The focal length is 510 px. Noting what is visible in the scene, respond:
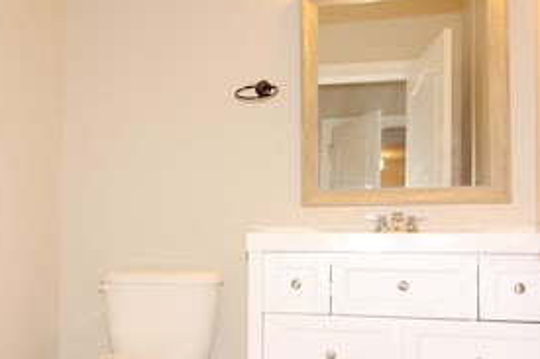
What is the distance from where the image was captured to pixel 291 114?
6.70 ft

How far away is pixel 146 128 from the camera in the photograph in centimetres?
213

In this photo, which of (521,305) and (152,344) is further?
(152,344)

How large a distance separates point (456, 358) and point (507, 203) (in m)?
0.68

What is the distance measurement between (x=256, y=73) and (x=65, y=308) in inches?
49.4

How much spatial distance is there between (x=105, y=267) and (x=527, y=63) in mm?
1751

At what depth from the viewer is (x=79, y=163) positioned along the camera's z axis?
2.16m

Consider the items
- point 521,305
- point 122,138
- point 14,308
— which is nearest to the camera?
point 521,305

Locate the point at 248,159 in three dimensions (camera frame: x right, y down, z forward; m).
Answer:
(-0.10, -0.06, 2.04)

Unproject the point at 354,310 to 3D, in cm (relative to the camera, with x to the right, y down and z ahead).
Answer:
(24, 39, 149)

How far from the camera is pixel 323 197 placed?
196cm

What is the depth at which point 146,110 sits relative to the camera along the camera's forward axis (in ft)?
7.02

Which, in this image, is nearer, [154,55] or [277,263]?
[277,263]

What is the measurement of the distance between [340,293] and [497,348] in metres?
0.44

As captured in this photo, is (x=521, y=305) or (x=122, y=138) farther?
(x=122, y=138)

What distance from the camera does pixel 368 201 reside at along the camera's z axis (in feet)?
6.40

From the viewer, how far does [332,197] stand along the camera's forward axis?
1.96 meters

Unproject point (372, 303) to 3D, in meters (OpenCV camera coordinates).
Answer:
(0.29, 0.37, 1.48)

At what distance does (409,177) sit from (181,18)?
1104mm

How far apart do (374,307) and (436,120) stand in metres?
0.81

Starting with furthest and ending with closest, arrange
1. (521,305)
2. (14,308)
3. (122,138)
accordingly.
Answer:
(122,138), (14,308), (521,305)

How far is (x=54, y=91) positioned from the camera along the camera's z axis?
2.13 metres

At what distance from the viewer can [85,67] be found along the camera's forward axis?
2208 millimetres
